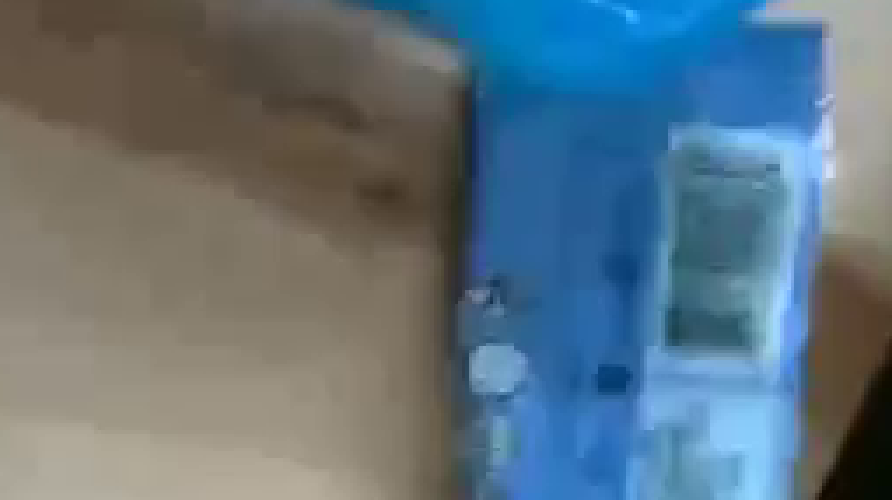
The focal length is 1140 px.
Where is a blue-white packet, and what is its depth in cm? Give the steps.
Pixel: (648, 190)
Endpoints: (462, 433), (793, 461)
Apparent span = √((793 - 462)² + (461 - 433)²) = 332 px
Actual span ≈ 3.9 cm
Distance from the camera = focal length · actual span / apparent span = 1140 · 3.9 / 332 = 13.4 cm
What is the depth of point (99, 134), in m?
0.117
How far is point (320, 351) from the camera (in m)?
0.138
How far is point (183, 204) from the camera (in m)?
0.124
